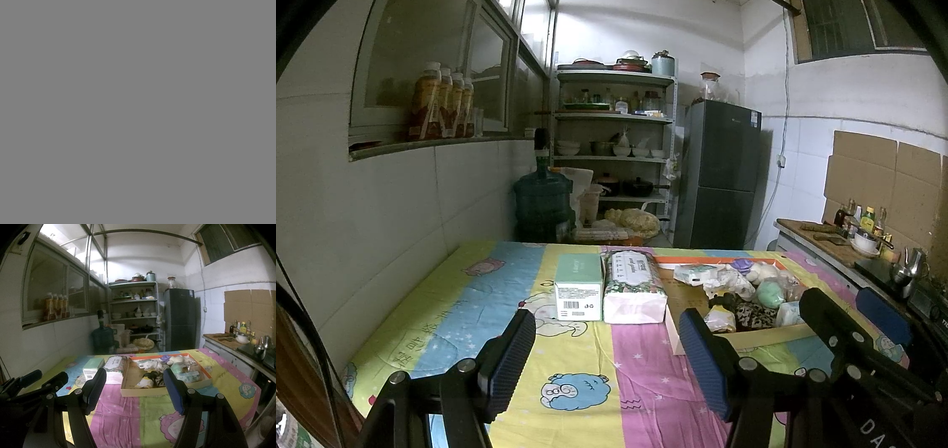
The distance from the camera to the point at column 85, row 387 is 8.0 centimetres.
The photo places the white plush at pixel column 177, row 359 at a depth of 39.4 centimetres.
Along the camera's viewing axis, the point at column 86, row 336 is 103.0 centimetres out.
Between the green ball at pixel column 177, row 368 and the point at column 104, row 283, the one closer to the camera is the green ball at pixel column 177, row 368.
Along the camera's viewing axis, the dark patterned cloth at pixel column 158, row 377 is 32.6 centimetres out.
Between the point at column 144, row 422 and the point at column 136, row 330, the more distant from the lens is the point at column 136, row 330.
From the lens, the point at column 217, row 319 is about 143.1 centimetres away.
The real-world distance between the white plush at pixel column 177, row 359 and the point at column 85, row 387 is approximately 38.0 centimetres.
